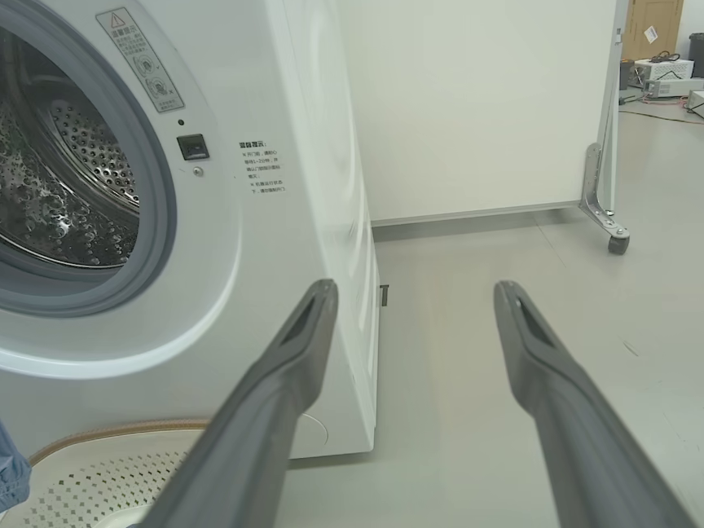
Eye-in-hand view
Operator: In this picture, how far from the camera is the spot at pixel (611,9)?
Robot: It's about 767 millimetres away.
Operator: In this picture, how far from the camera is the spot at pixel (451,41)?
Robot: It's about 816 millimetres away.
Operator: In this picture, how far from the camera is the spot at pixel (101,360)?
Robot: It's about 494 millimetres away.
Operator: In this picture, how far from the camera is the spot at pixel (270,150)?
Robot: It's about 334 millimetres away.
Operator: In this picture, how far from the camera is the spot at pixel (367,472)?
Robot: It's about 562 millimetres away.
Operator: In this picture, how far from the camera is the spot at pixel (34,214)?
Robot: It's about 640 millimetres away.
